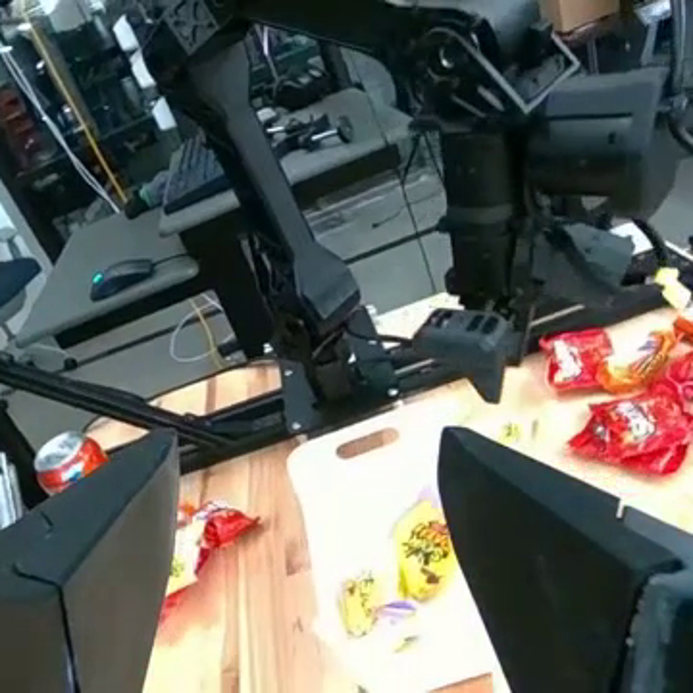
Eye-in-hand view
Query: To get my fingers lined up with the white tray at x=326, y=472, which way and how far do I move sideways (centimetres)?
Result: 4.7 cm to the right
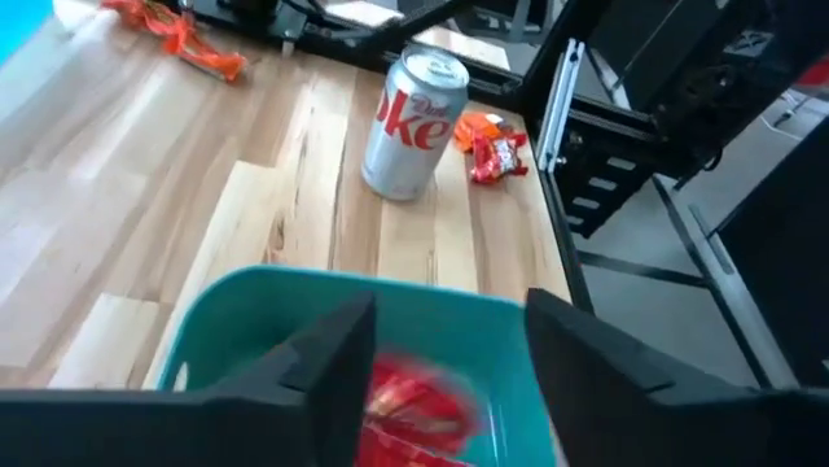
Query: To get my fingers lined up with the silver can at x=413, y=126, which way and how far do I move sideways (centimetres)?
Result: 1.4 cm to the left
